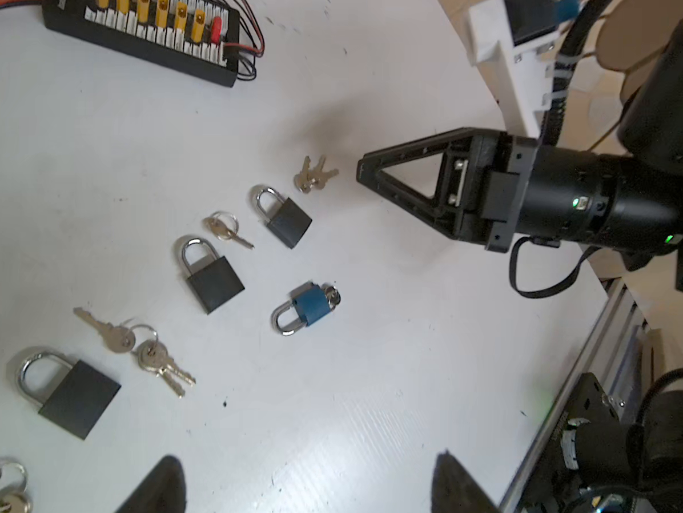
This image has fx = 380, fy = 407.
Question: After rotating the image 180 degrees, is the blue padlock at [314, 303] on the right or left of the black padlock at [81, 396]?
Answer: left

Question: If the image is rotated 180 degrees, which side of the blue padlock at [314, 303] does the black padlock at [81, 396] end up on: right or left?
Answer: right

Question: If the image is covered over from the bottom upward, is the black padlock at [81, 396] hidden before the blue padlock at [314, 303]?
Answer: yes

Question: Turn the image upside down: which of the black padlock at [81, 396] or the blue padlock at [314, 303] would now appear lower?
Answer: the blue padlock

